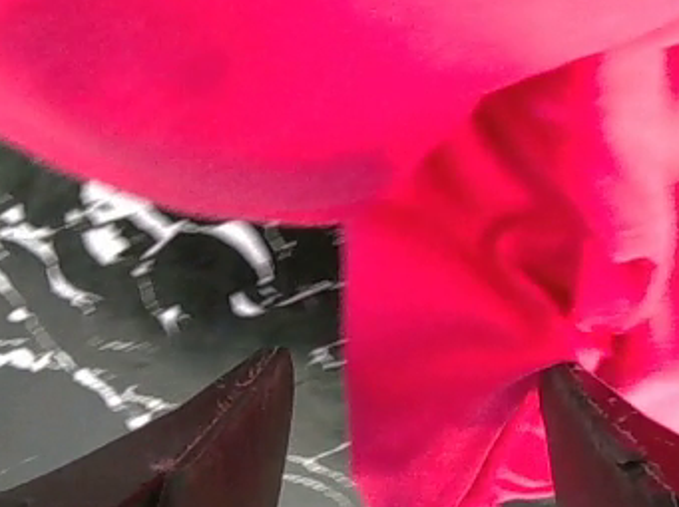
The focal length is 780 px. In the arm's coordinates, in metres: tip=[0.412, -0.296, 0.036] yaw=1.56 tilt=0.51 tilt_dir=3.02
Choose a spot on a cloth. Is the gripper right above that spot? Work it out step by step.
Cloth: pixel (660, 88)
Going straight down, the gripper lands at: (416, 374)
Error right in the picture: about 0.037 m
Error up in the picture: about 0.055 m
Picture right, in the arm's axes = (cos(yaw), sin(yaw)) = (cos(1.56), sin(1.56)) = (0.011, 1.000)
Picture up, in the arm's axes = (-sin(yaw), cos(yaw)) = (-1.000, 0.011)
Move = error right * picture right + error up * picture up = 0.037 * (0.011, 1.000) + 0.055 * (-1.000, 0.011) = (-0.055, 0.038) m
Goal = tip + move = (0.412, -0.296) + (-0.055, 0.038) = (0.357, -0.258) m
Distance to move = sqrt((-0.055)^2 + 0.038^2) = 0.067 m
Lined up (within 0.02 m)? 0.067 >= 0.02, so no
